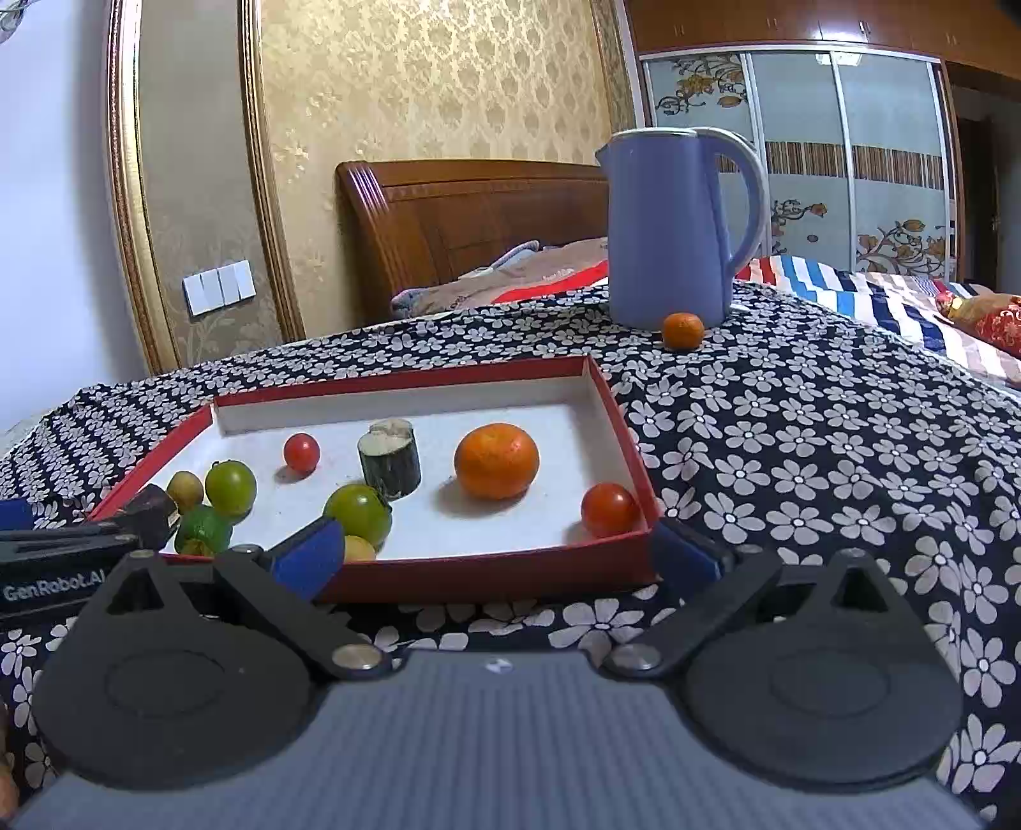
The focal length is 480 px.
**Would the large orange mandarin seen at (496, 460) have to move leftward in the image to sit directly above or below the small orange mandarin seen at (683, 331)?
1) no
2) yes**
1

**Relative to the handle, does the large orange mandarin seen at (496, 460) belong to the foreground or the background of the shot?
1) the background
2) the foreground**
2

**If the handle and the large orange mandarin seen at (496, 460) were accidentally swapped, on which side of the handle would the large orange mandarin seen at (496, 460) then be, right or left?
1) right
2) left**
1

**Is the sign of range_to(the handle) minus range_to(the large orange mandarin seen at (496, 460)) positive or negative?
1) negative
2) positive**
2

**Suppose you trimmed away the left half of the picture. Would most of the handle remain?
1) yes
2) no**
1

